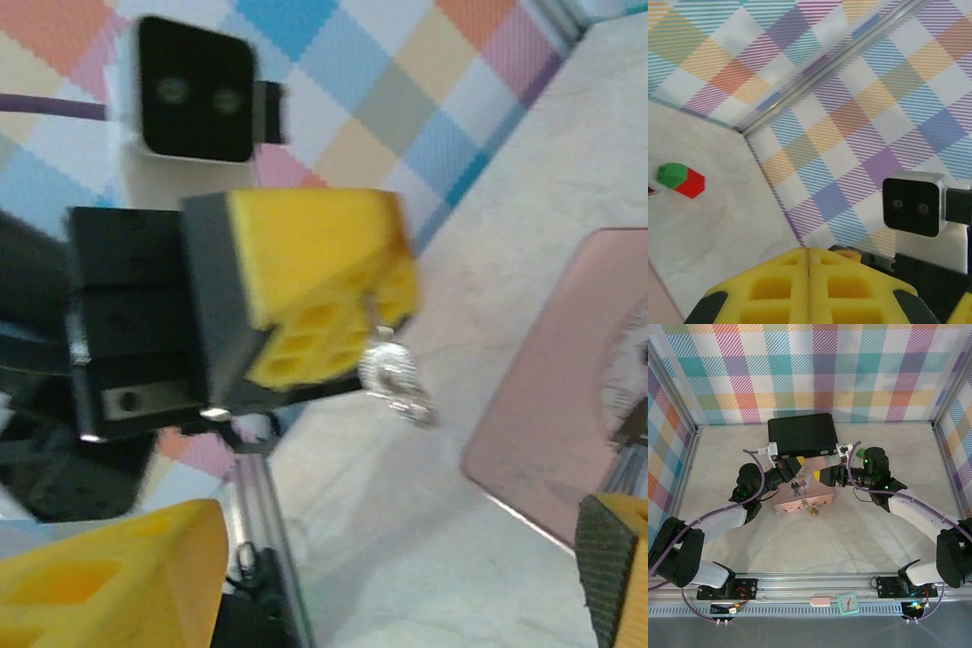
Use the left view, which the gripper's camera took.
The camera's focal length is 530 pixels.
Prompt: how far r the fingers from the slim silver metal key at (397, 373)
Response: 3.9 cm

